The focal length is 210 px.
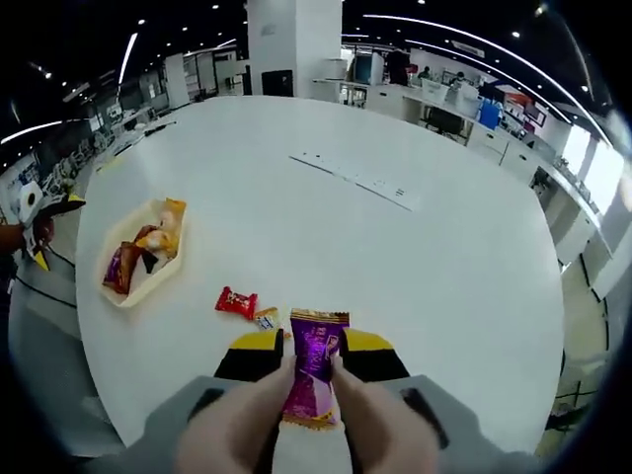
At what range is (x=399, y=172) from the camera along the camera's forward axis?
41.7 centimetres

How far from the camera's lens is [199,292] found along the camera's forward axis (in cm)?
22.5

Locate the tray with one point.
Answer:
(116, 242)

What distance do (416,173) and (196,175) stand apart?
1.662 ft

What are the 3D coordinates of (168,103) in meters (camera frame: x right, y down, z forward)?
(-4.160, -3.884, 3.912)

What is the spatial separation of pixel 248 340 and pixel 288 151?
46.6 cm

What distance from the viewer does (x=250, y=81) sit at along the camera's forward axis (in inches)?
104.31

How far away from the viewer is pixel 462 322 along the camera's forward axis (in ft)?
0.64

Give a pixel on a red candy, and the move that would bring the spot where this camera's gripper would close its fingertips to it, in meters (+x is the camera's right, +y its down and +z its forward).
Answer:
[236,302], offset (-0.095, 0.014, 0.080)

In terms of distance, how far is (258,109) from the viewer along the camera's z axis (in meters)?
0.82

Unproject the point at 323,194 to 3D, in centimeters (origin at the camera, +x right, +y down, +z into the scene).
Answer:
(1.7, -7.7, 35.5)

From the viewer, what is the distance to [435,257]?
0.26 m

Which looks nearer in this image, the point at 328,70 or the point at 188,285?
the point at 188,285

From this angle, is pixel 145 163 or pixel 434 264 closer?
pixel 434 264

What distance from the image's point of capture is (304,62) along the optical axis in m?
2.04

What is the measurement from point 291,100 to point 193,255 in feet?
3.40

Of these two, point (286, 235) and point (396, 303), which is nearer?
point (396, 303)

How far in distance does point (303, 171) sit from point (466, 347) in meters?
0.41

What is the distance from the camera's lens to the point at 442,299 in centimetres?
21.9

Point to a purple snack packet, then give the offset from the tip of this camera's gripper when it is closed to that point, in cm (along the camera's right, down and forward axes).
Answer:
[316, 375], offset (-1.0, 1.9, -3.2)
